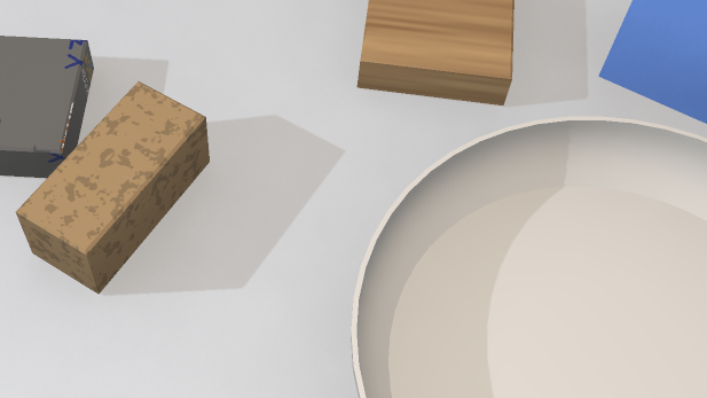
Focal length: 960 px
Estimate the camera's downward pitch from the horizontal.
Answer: 57°
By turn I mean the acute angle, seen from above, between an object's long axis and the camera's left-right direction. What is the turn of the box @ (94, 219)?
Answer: 60°
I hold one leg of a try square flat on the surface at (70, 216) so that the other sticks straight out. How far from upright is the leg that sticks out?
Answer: 0°
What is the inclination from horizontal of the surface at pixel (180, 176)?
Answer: 90°
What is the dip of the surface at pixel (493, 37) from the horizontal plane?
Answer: 0°
